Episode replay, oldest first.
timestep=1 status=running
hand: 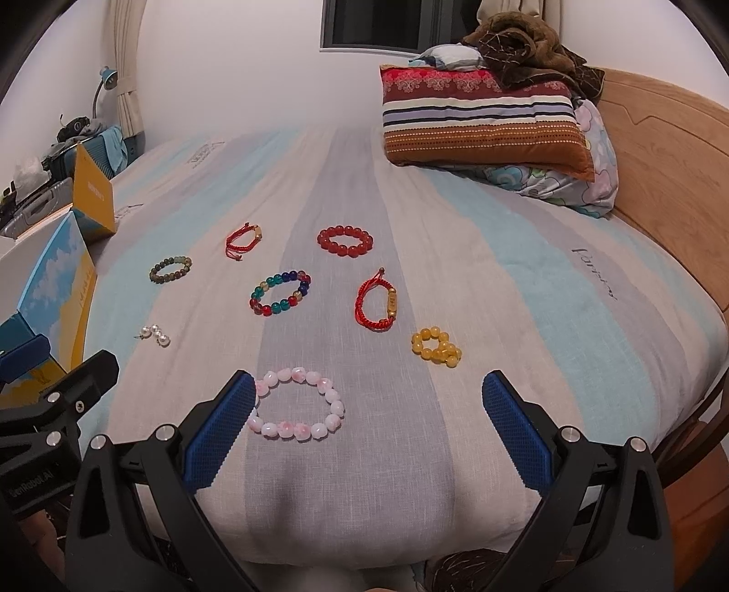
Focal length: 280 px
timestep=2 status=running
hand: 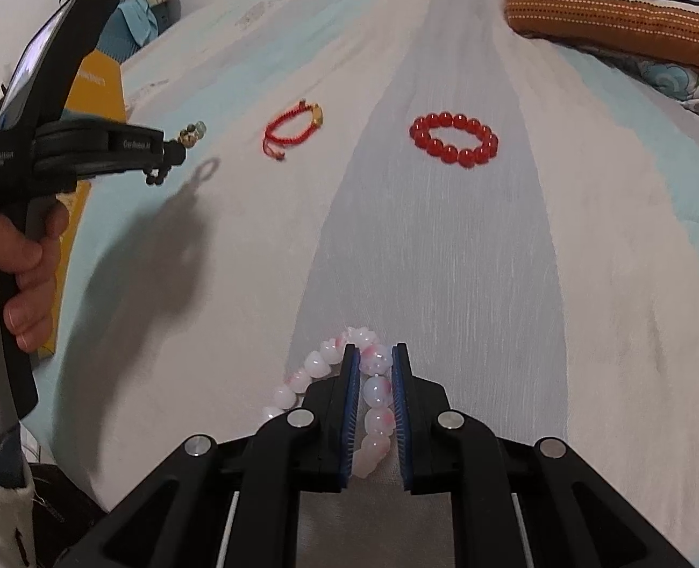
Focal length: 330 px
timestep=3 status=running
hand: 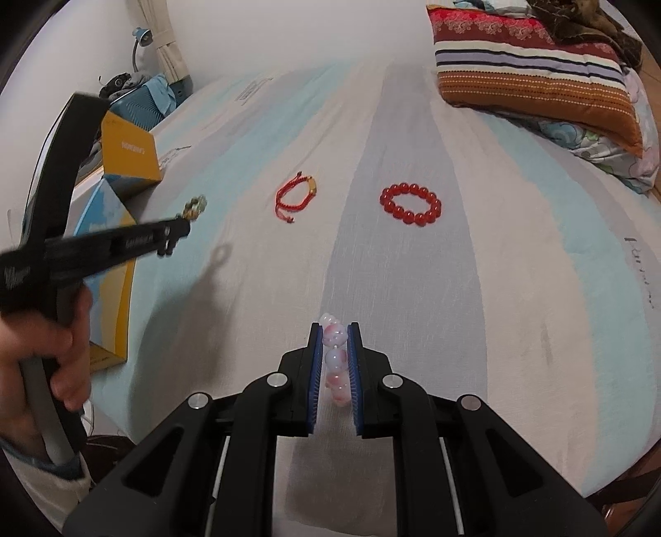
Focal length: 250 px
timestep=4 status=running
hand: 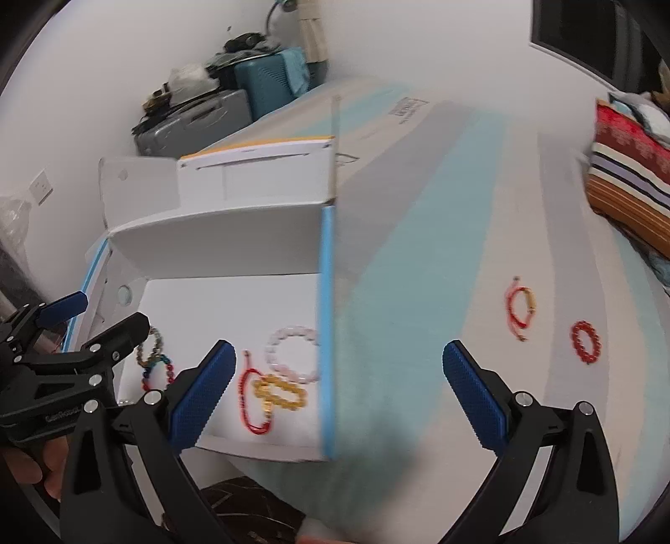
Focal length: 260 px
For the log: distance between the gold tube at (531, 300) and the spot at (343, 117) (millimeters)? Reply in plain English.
Approximately 792 mm.

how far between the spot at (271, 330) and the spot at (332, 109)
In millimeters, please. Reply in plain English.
It comes to 843 mm.

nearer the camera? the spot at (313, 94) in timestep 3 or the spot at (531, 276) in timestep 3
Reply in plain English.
That's the spot at (531, 276) in timestep 3.

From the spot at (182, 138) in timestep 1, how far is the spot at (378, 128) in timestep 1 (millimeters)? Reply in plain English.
It's about 963 mm.

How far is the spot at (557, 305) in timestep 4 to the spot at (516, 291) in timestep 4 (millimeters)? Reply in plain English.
90 mm or so.

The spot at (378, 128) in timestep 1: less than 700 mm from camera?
No

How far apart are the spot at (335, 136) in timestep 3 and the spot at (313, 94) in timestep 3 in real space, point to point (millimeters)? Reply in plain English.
Around 380 mm.

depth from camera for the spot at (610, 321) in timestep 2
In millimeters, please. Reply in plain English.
Around 146 mm.

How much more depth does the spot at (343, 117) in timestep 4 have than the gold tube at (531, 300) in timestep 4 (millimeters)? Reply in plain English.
Something like 467 mm.

